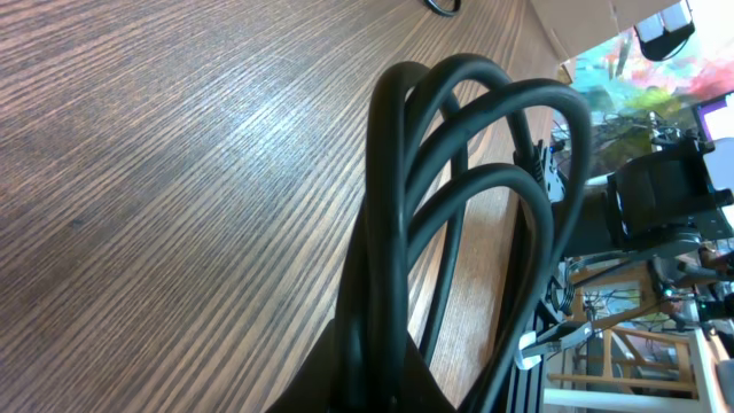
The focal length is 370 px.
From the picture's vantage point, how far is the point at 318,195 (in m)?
0.224

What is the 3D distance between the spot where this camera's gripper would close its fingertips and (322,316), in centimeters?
11.5

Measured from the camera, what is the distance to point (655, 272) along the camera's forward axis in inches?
57.30

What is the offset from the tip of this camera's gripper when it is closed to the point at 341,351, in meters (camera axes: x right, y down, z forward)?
(-0.004, -0.006, -0.024)

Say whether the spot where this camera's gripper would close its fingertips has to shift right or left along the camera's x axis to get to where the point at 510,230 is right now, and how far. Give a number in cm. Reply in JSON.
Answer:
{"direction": "right", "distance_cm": 15.4}

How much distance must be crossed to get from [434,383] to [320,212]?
0.166 metres

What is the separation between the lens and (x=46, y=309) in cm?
12.7

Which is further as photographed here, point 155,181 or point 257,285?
point 257,285

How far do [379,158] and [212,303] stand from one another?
13.0 cm

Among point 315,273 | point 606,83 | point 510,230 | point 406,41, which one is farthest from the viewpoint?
point 606,83

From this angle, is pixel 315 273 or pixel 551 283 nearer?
pixel 315 273

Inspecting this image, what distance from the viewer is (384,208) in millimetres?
69

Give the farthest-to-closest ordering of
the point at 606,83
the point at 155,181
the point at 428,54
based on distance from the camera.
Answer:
the point at 606,83 > the point at 428,54 > the point at 155,181

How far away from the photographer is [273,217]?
0.652 feet

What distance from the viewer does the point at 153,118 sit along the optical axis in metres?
0.167

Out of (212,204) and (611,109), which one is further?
(611,109)

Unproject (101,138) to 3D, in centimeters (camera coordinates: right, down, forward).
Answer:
(-10.9, -2.9, 15.1)

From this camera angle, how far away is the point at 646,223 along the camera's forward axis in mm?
325

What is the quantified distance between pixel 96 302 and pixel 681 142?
0.428 m

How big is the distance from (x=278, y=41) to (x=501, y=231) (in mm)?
277

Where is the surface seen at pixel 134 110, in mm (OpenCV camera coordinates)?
(-103, -43, 162)

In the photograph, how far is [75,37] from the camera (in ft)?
0.503

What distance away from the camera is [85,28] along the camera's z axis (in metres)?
0.157

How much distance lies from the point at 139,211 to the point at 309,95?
126mm

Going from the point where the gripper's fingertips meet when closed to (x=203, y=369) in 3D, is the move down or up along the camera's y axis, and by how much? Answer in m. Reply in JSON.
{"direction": "down", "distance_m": 0.035}

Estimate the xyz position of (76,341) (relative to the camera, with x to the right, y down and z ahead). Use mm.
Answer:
(-103, 47, 130)

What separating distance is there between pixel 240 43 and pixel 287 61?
0.031 meters
